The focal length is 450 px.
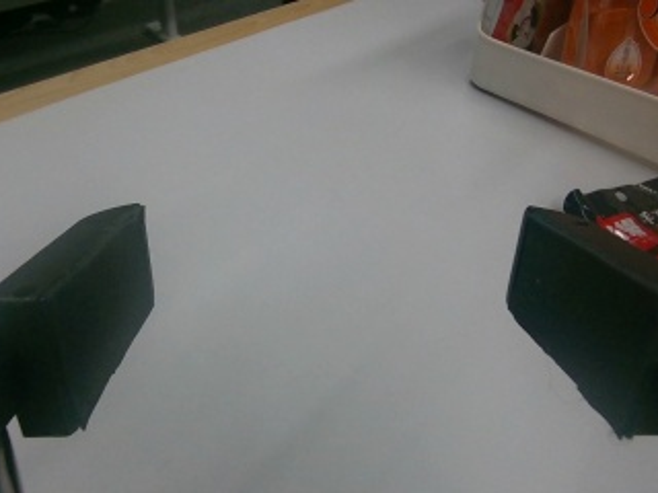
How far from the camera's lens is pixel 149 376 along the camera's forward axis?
0.210 metres

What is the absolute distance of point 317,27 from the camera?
483 millimetres

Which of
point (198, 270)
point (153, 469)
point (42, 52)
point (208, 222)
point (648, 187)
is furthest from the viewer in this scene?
point (42, 52)

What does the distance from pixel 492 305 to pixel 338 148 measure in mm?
161

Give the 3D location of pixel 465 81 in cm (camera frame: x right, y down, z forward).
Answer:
(13.1, -15.9, 43.6)

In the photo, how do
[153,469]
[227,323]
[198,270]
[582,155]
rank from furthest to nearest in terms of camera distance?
[582,155] → [198,270] → [227,323] → [153,469]

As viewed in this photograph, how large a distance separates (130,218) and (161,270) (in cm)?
17.7

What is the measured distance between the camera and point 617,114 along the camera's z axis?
1.161ft

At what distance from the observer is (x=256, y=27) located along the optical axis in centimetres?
47.9

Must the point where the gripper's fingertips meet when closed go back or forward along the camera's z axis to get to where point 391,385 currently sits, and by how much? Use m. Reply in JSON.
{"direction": "forward", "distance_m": 0.115}

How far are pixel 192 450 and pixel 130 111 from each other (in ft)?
0.887

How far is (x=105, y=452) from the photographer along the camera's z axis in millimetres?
185

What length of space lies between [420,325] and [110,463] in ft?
0.538

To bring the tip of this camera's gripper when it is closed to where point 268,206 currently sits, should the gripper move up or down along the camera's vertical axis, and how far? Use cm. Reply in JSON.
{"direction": "up", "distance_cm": 2.2}

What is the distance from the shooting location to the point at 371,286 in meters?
0.261

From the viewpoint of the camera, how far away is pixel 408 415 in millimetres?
213

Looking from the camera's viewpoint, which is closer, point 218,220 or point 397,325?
point 397,325

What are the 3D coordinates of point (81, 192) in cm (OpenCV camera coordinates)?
(-16.4, -3.6, 28.5)

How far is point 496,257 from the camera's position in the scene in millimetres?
288

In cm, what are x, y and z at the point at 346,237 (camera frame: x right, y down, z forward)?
(1.1, -0.6, 28.5)

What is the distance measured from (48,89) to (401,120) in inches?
11.88

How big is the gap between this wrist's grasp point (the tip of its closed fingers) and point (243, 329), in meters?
0.141

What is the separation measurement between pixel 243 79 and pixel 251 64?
0.089 feet

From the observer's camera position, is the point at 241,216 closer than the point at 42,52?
Yes

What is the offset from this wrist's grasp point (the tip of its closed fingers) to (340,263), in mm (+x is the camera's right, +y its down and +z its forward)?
(8, 15, 162)

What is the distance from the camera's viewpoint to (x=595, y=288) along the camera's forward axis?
0.255 feet
